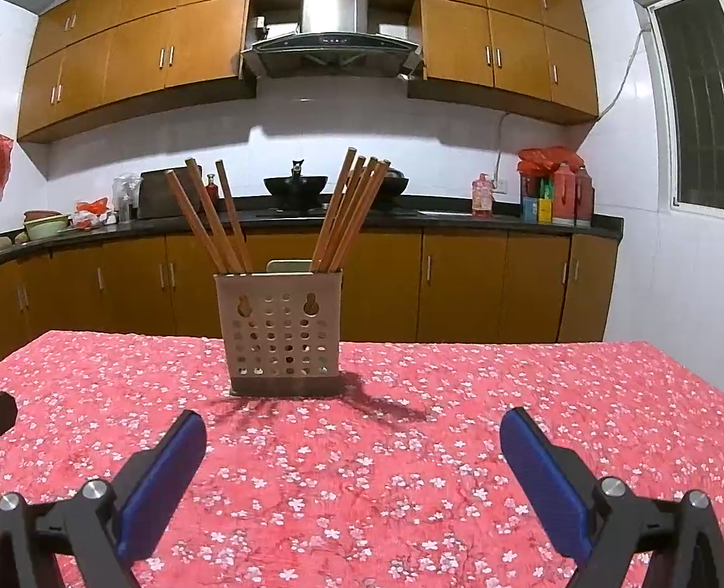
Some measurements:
Is the spot at pixel <599, 401> nearer the camera than the spot at pixel <573, 213>, or is it the reverse? spot at pixel <599, 401>
How much distance separates the camera from the spot at pixel <627, 207> (meters)? Number only. 1.52
I want the one farther from the camera, the spot at pixel <332, 251> or the spot at pixel <68, 192>. spot at pixel <68, 192>
How far into the scene is the spot at pixel <299, 70>, counting from the camera (meters)? Number only. 1.69
Is distance camera to the spot at pixel <520, 233> smaller than 1 metre? Nope
